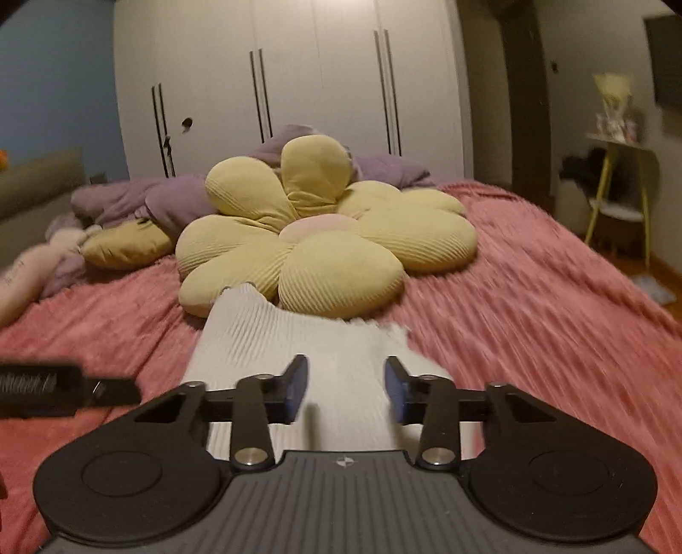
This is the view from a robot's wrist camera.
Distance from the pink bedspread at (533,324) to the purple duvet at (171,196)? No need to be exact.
Approx. 78 cm.

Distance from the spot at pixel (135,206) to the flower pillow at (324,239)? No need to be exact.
Approx. 79 cm.

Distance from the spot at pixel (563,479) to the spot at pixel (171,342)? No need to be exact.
Approx. 42 cm.

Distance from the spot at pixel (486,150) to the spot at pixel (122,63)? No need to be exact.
Approx. 382 cm.

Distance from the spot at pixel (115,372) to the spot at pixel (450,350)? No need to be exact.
Approx. 40 cm.

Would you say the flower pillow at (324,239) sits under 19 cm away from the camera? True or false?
False.

